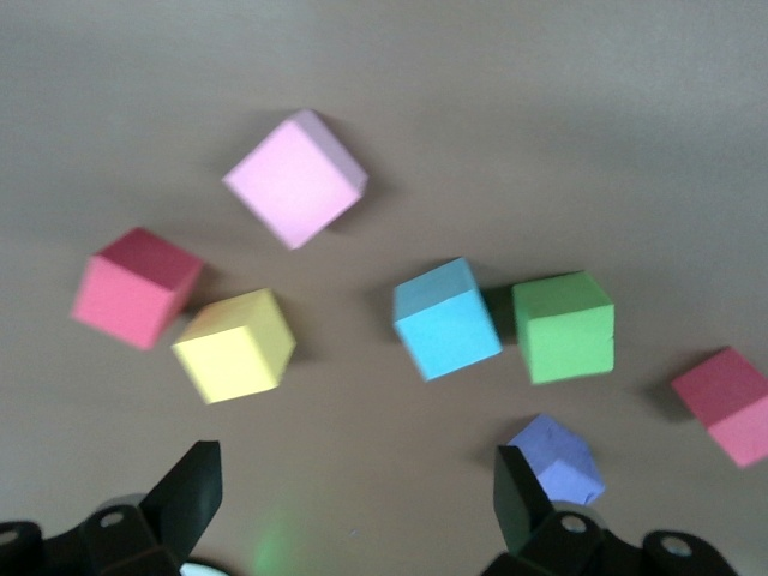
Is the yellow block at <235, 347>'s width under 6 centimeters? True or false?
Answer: False.
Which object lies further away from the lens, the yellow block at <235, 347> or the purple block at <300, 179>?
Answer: The yellow block.
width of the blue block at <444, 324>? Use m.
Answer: 0.07 meters.
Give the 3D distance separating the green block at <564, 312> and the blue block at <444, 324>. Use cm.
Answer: 9 centimeters.
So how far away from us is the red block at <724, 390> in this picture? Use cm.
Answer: 39 centimeters.
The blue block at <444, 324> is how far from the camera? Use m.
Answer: 0.34 meters.
